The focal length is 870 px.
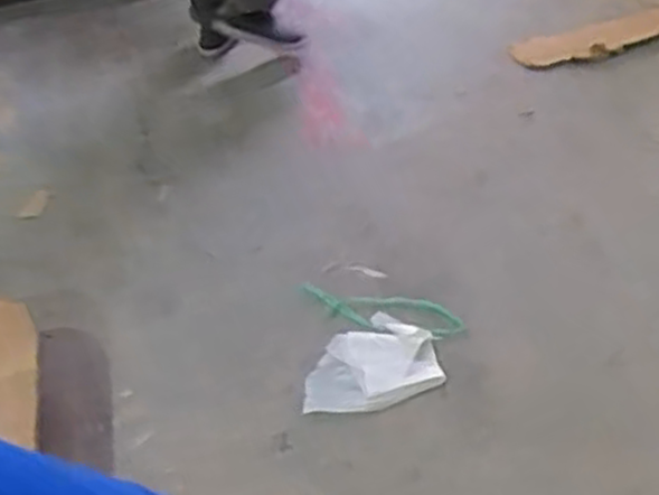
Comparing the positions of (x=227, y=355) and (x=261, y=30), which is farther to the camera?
(x=261, y=30)

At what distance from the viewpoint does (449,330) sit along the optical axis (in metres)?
1.703

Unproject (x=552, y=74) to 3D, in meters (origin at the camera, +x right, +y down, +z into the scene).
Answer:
(0.569, -0.442, 2.216)

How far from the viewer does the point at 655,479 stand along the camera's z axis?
4.861 feet

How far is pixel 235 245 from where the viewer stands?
1855 mm

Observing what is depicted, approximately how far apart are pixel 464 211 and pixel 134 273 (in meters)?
0.736

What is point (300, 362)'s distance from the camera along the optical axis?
1.665 meters

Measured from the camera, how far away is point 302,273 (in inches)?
71.11

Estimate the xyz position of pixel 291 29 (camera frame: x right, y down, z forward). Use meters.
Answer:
(-0.097, -0.555, 2.214)

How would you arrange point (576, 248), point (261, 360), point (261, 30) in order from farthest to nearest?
point (261, 30), point (576, 248), point (261, 360)

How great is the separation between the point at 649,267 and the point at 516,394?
0.452 meters

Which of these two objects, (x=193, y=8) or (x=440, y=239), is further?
(x=193, y=8)

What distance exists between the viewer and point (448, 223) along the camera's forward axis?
1921mm

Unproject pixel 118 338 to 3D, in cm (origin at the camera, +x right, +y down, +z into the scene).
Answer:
(-41.8, 18.0, 171.7)

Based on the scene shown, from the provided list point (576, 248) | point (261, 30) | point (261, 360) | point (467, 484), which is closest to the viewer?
point (467, 484)

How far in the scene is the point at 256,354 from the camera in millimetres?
1688

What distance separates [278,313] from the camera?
174.3 cm

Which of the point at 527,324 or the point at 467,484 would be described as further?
the point at 527,324

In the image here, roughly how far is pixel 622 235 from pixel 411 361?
58.8cm

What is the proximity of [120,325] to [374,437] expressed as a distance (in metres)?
0.556

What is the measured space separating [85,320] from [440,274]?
0.728 metres

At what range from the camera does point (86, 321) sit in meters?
1.735

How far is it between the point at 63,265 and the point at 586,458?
1.096 m
